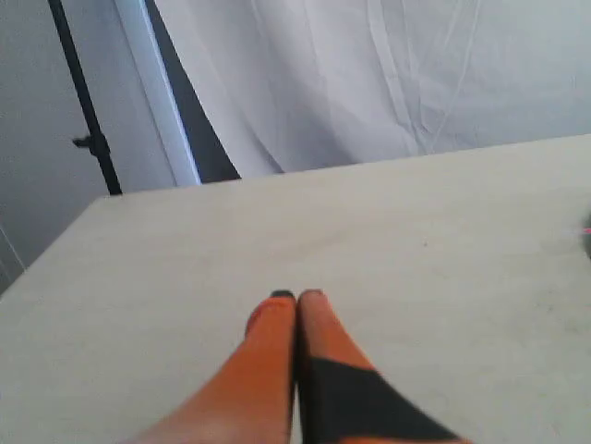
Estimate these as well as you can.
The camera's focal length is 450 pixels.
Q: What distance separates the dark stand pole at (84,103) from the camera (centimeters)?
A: ~76 centimeters
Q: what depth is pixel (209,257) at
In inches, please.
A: ~20 inches
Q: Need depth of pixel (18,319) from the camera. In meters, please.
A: ~0.48 meters
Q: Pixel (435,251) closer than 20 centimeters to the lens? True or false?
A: false
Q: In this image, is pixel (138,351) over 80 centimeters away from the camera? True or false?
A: false
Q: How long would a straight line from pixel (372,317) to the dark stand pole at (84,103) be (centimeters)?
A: ~61 centimeters
